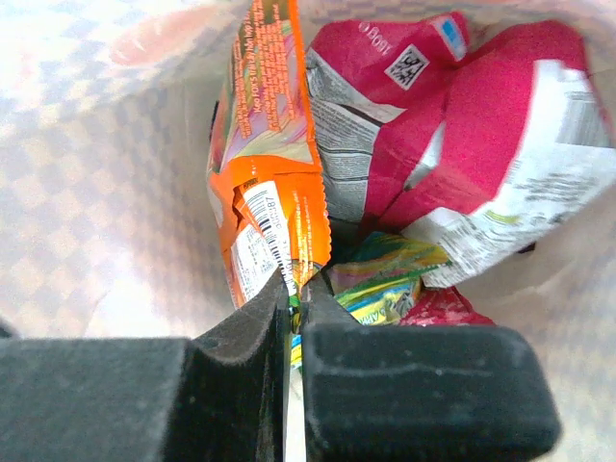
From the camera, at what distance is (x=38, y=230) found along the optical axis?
0.545 feet

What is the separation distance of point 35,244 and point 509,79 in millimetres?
207

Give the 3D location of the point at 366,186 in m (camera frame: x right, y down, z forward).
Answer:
(0.026, -0.021, 0.190)

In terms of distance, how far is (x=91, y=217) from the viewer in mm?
189

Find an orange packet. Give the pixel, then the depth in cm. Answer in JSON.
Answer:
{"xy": [265, 183], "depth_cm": 13.2}

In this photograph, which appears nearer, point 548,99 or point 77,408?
point 77,408

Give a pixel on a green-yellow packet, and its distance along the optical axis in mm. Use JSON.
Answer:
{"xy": [397, 279], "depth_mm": 189}

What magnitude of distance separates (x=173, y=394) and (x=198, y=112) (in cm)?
24.5

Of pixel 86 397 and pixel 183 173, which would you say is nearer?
pixel 86 397

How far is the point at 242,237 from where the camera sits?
0.498 feet

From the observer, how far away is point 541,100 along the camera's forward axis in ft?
0.443

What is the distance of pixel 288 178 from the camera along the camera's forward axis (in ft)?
0.424

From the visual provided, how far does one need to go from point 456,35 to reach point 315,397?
0.168 meters

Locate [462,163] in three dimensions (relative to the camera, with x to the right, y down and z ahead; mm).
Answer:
(60, -27, 154)

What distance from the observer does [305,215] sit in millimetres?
127

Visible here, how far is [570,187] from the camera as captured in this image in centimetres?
14.6

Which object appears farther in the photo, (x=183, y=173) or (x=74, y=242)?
(x=183, y=173)

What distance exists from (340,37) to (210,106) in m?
0.121

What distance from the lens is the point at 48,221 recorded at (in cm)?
17.0
